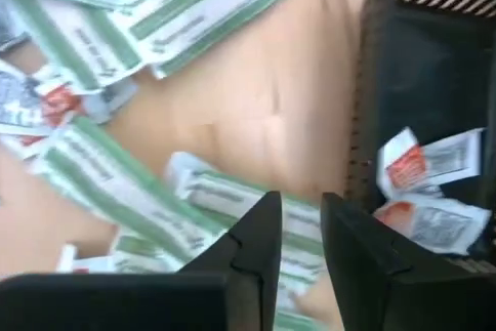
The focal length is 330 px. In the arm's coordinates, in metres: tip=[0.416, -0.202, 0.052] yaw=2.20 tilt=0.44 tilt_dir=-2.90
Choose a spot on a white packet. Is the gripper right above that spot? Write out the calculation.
White packet: at (444, 223)
Spot straight below the gripper: (274, 190)
Offset right in the picture ≈ 0.083 m
Offset up in the picture ≈ -0.016 m
Picture right, in the arm's axes = (cos(yaw), sin(yaw)) = (cos(2.20), sin(2.20)) = (-0.589, 0.808)
Picture up, in the arm's axes = (-sin(yaw), cos(yaw)) = (-0.808, -0.589)
Move = offset right × picture right + offset up × picture up = 0.083 × (-0.589, 0.808) + (-0.016) × (-0.808, -0.589) = (-0.036, 0.076) m
Target = tip + move = (0.416, -0.202) + (-0.036, 0.076) = (0.380, -0.126) m
Length of the move = √((-0.036)² + 0.076²) = 0.084 m
Lined up (within 0.02 m)? 0.084 ≥ 0.02, so no
